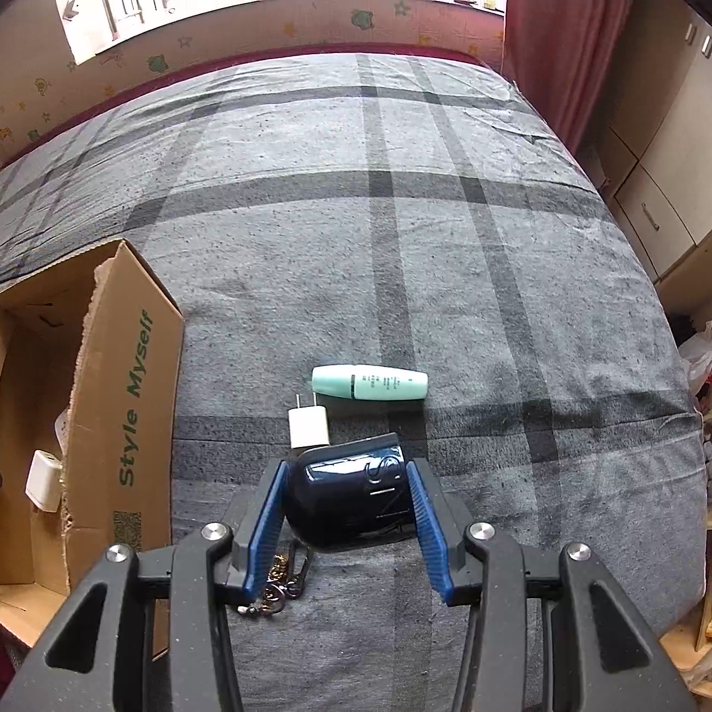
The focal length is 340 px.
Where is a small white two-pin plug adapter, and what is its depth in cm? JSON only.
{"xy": [307, 424], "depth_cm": 24.0}
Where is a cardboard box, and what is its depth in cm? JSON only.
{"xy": [85, 337], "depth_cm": 15.6}
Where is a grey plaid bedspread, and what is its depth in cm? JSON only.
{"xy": [320, 208], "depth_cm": 34.1}
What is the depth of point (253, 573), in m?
0.07
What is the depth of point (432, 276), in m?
0.31
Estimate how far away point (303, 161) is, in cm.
37.4
